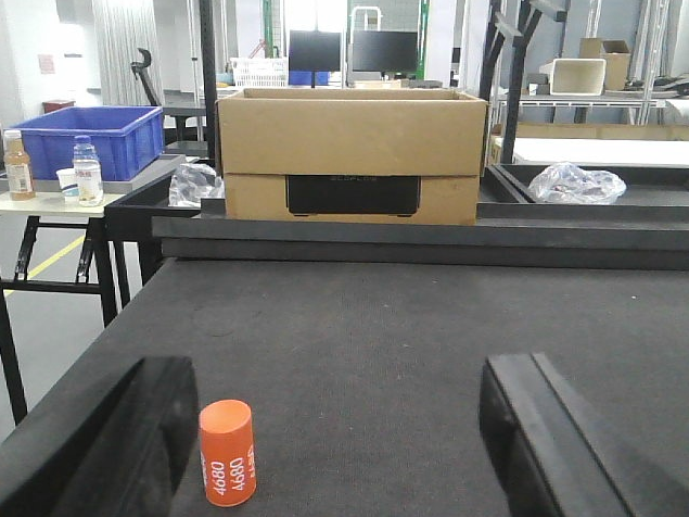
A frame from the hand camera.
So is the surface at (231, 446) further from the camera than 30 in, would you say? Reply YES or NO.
NO

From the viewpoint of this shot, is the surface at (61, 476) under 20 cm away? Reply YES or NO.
YES

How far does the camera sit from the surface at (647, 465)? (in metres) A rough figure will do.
0.08 m

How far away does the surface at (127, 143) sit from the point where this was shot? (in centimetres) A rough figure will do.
158 cm

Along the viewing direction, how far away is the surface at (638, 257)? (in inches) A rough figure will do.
39 in

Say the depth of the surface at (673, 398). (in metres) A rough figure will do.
0.64 m

